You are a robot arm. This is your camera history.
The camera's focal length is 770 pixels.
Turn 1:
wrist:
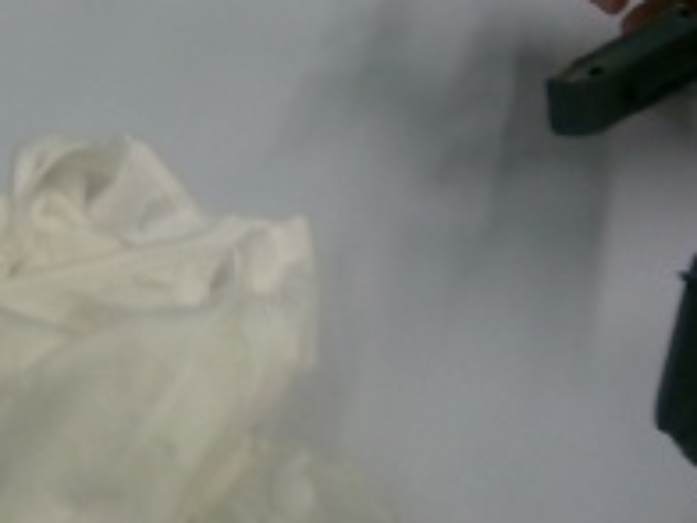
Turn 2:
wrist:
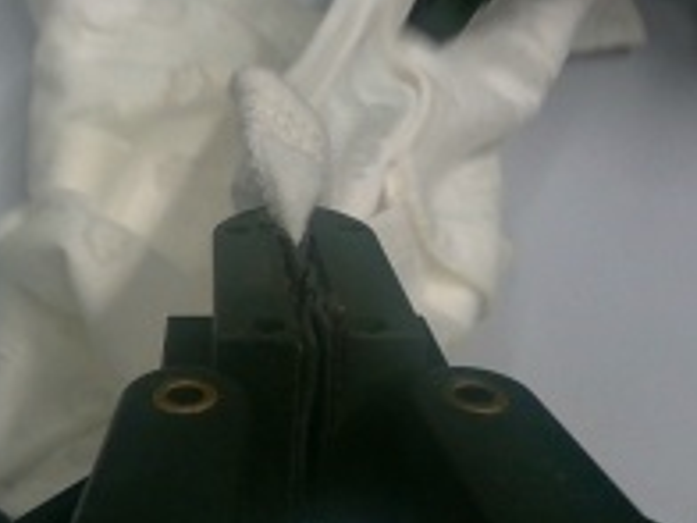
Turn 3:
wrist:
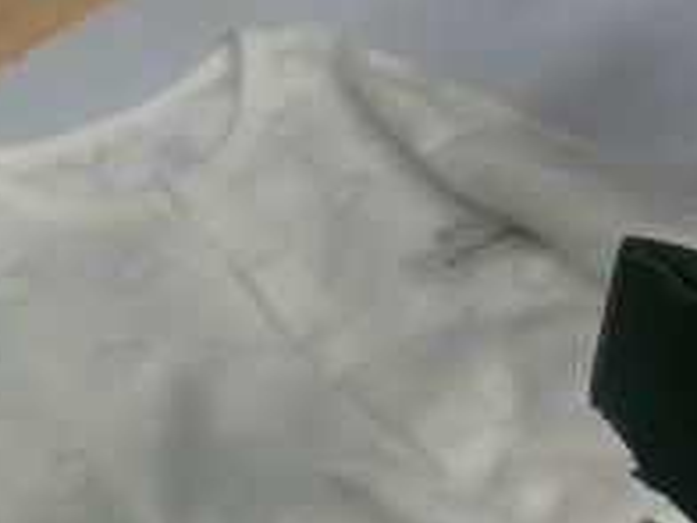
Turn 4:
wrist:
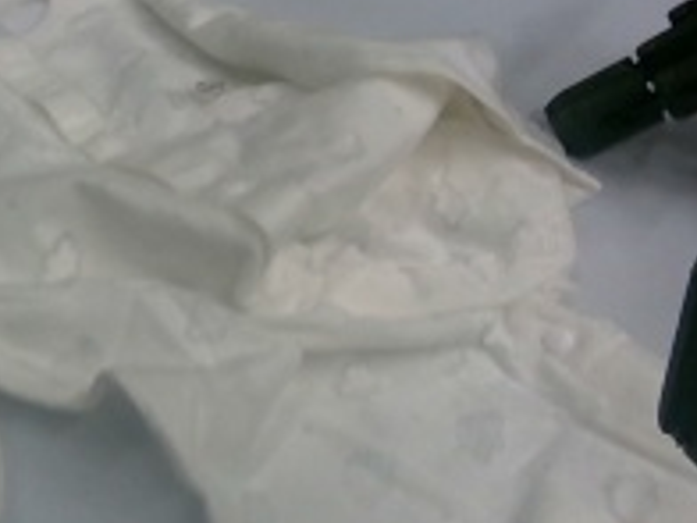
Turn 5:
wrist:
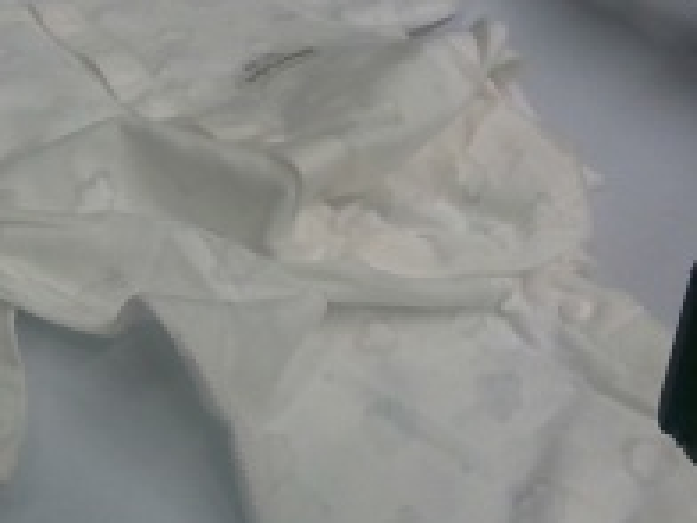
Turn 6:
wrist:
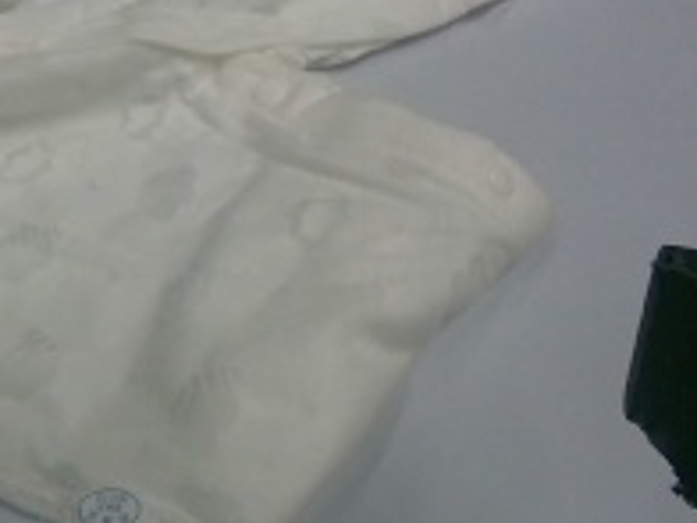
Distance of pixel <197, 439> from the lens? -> approximately 16.3 centimetres
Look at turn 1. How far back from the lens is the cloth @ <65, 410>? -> approximately 17.4 centimetres
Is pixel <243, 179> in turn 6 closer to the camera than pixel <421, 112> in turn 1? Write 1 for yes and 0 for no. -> 1
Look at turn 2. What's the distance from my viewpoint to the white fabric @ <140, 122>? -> approximately 22.2 centimetres
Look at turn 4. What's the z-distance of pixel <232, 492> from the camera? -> approximately 20.4 centimetres
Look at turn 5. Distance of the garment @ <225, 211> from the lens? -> approximately 23.0 centimetres
